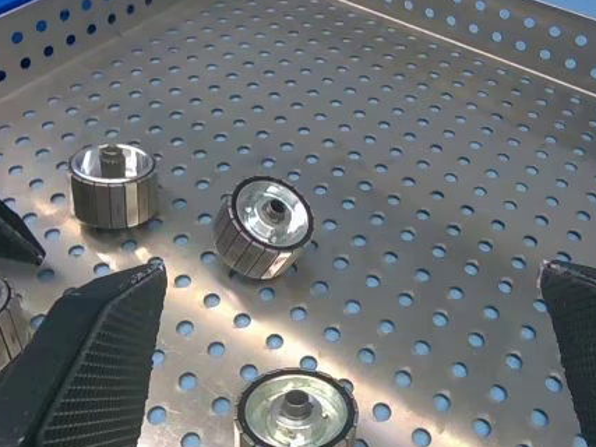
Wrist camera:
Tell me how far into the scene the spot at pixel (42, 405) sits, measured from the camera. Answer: 60 millimetres.
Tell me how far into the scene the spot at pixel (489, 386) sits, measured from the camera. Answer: 218 millimetres.
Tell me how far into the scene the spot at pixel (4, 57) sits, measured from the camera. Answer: 304 millimetres.
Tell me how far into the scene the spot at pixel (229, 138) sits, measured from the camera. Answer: 308 millimetres.
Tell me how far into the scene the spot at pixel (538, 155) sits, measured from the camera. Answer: 321 millimetres.
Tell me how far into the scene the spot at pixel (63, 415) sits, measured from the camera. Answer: 62 millimetres.
